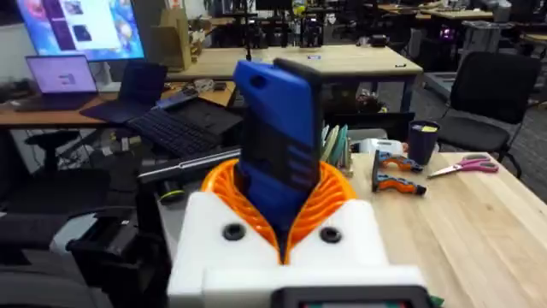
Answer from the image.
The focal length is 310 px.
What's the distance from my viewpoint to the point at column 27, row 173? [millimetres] The point at column 27, row 173 sits about 2092 mm away.
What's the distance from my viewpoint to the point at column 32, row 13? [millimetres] Depth: 1724 mm.
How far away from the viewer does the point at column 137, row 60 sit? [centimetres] The point at column 137, row 60 sits about 179.9 cm away.
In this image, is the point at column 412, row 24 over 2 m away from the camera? Yes
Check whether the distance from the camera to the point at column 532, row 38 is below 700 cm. Yes
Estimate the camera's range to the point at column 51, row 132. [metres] Somewhere near 1.797 m.
